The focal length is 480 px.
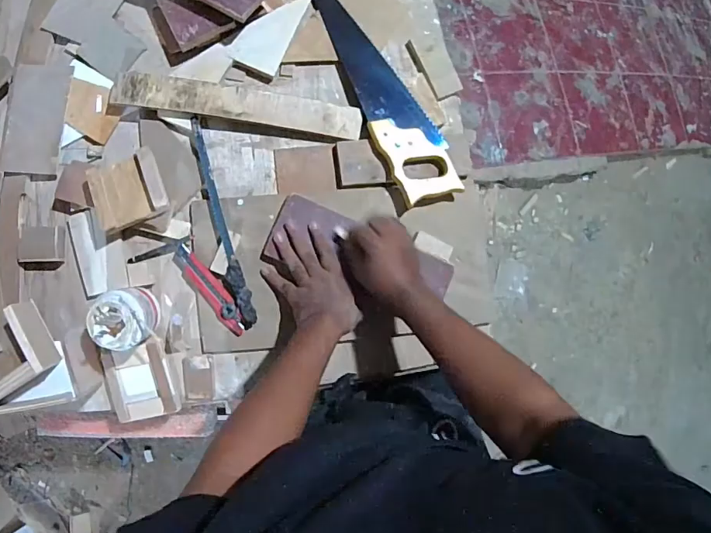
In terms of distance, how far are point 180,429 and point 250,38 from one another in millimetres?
659

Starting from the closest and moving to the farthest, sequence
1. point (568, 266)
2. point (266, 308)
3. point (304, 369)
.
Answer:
point (304, 369) → point (266, 308) → point (568, 266)

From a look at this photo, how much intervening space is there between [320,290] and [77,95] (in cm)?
50.0

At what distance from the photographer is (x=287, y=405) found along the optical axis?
473 millimetres

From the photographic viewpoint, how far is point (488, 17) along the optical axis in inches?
55.60

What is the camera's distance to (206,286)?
0.67 m

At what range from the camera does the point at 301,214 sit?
0.68m

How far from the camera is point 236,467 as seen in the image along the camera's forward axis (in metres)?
0.39

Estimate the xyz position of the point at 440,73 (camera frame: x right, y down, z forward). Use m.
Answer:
(0.146, -0.320, 0.743)

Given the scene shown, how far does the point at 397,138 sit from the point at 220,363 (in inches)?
17.05

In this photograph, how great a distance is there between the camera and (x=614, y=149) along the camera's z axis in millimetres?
1491

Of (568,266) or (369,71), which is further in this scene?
(568,266)

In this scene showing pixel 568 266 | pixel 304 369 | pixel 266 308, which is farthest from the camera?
pixel 568 266

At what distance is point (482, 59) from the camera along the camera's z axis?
1.40m

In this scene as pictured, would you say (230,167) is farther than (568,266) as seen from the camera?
No

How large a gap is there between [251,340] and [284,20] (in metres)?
0.50

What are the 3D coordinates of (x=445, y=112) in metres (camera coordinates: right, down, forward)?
(0.148, -0.248, 0.738)

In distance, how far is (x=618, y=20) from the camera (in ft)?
4.90

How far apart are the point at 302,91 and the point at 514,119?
93.5cm

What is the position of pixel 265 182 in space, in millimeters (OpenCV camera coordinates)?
(-135, -126, 703)

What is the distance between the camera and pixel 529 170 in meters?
1.46

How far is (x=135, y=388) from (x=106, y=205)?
506 millimetres
